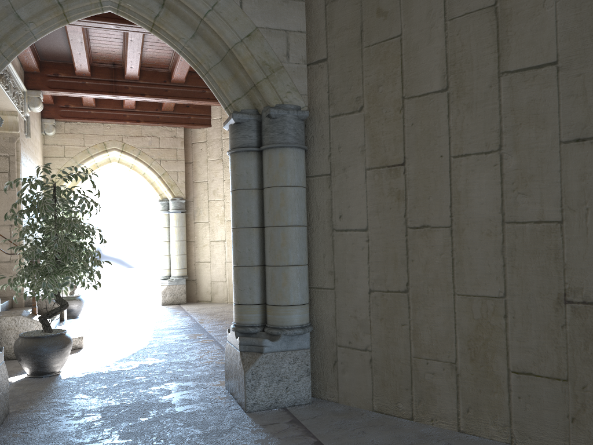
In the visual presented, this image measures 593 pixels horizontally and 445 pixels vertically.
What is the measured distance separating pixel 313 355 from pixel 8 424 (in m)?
1.74

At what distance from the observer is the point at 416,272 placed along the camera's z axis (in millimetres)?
2672

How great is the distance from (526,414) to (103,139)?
752cm

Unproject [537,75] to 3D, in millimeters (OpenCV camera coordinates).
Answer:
(1058, -751, 2256)

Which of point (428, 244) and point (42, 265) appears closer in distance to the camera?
point (428, 244)

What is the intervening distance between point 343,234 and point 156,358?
2.29 metres

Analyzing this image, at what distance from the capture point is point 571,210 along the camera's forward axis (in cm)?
217

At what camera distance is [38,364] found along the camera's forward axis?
12.4ft

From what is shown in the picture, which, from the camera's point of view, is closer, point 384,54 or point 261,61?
point 384,54

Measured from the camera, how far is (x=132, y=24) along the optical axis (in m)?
4.56

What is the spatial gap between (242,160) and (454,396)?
176 cm

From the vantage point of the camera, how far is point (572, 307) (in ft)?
7.15

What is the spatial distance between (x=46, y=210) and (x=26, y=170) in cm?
291

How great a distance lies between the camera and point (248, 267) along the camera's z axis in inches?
122

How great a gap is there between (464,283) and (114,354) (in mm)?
3342

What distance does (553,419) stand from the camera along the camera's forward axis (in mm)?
2238

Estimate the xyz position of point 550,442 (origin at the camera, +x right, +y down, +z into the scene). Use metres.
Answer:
(1.11, 0.86, 2.25)

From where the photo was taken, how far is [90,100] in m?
7.60

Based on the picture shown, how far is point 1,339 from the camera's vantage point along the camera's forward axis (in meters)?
4.46

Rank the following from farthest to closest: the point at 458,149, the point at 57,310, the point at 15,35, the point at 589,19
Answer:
the point at 57,310
the point at 15,35
the point at 458,149
the point at 589,19

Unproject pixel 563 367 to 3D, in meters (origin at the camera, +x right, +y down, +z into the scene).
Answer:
(1.15, 0.52, 2.21)

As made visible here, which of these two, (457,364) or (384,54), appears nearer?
(457,364)

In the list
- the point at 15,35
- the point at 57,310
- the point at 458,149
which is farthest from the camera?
the point at 57,310
